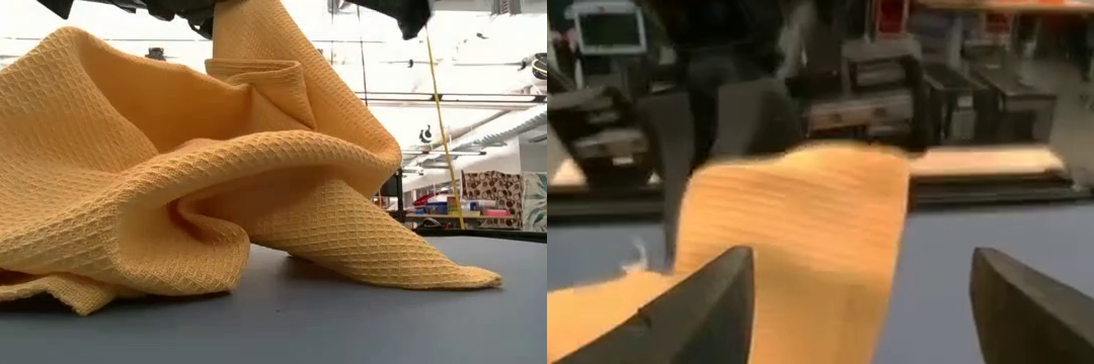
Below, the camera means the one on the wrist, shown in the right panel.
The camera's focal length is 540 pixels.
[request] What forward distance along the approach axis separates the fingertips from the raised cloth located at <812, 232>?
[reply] About 0.068 meters along the axis.
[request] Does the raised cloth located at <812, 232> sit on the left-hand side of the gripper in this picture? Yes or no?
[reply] Yes
